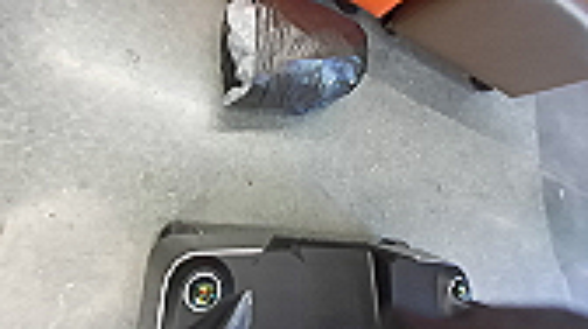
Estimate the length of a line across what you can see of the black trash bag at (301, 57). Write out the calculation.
Physical size ~ 35.5 cm
Opposite edges: (222, 57), (365, 57)
Apparent size = 365 - 222 = 143 px
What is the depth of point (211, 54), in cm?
81.5
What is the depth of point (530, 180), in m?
1.389
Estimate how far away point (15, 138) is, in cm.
63.6
